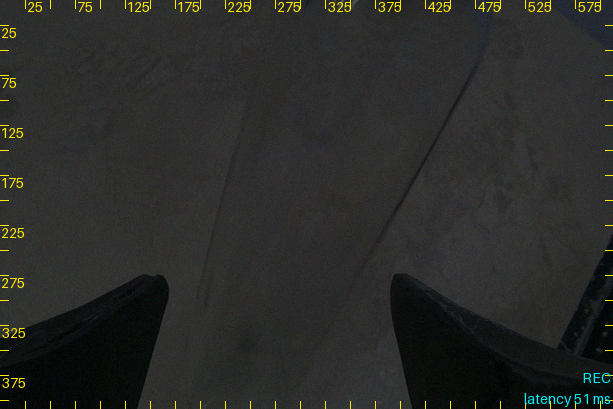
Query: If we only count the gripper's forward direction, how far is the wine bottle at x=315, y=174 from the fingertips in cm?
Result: 15.3 cm
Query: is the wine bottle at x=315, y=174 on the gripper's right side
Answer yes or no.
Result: yes
